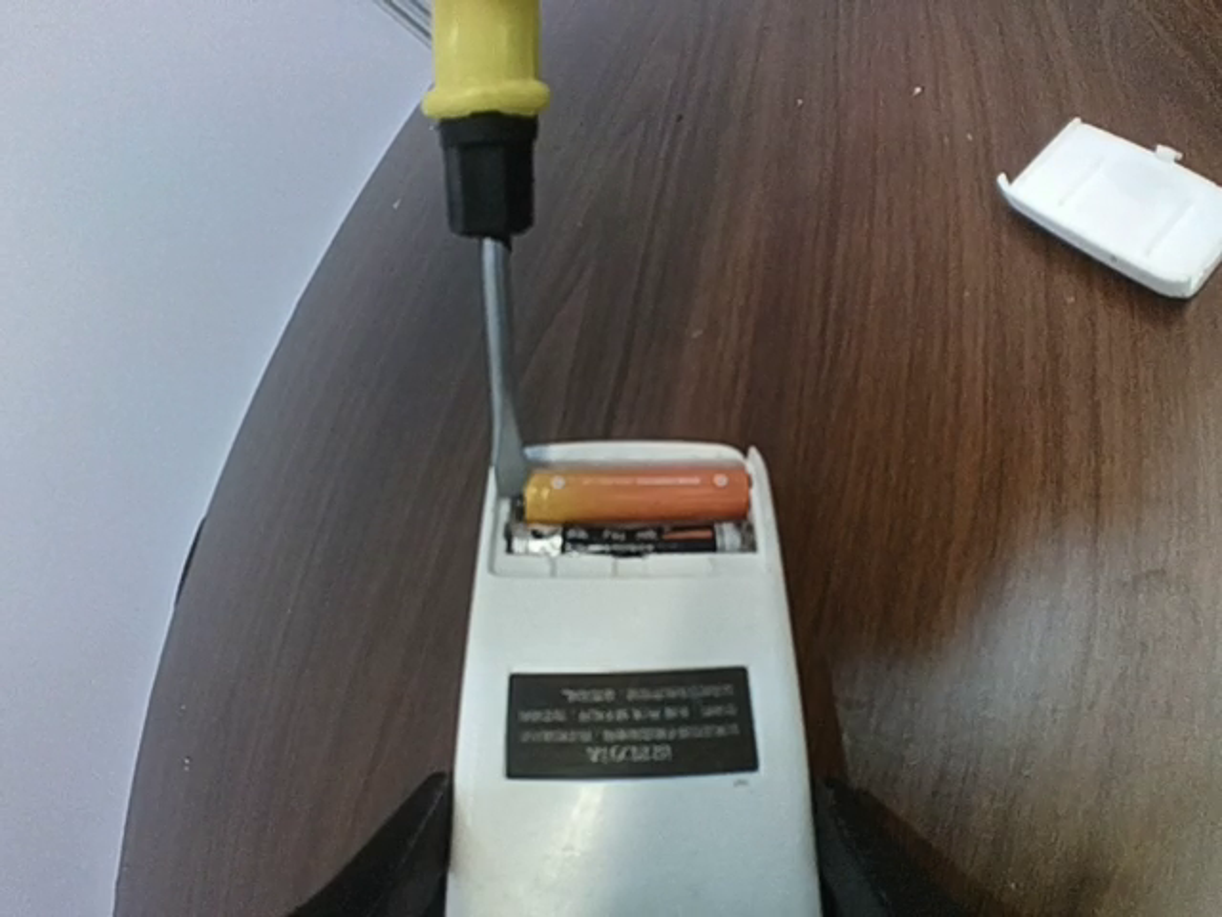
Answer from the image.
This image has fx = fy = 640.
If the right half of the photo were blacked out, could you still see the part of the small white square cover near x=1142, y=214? no
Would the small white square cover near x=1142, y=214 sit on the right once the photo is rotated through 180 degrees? no
